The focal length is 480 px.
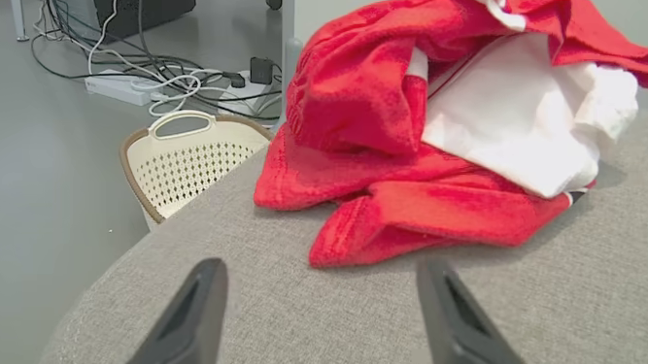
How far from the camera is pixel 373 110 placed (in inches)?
9.10

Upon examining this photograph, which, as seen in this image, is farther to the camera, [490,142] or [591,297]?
[490,142]

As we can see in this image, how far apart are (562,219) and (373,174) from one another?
0.360ft

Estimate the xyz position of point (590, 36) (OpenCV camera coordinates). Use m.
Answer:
(0.137, -0.075, 0.246)

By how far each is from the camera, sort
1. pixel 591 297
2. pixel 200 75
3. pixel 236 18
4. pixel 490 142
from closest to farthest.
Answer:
1. pixel 591 297
2. pixel 490 142
3. pixel 200 75
4. pixel 236 18

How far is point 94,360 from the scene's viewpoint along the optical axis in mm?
216

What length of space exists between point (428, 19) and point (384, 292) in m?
0.132

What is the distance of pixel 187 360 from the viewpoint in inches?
3.07

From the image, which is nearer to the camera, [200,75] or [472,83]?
[472,83]

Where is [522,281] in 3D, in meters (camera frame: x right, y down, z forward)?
(0.095, 0.048, 0.227)

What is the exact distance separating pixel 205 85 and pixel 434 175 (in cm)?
116.1

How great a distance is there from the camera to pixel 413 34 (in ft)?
0.774

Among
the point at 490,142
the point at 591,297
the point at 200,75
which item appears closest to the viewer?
the point at 591,297

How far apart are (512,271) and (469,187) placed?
0.046 meters

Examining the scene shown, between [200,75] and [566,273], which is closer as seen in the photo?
[566,273]

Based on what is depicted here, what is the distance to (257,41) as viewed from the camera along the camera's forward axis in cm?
155.1

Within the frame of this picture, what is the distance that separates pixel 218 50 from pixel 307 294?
1.382 m

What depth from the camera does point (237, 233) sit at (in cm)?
26.8

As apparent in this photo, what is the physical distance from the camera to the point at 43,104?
1159mm

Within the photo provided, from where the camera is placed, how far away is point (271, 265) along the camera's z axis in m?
0.245

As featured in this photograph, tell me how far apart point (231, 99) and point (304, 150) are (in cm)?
97.5

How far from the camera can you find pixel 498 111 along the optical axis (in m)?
0.249

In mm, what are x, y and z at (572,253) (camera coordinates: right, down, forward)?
(127, 37, 241)
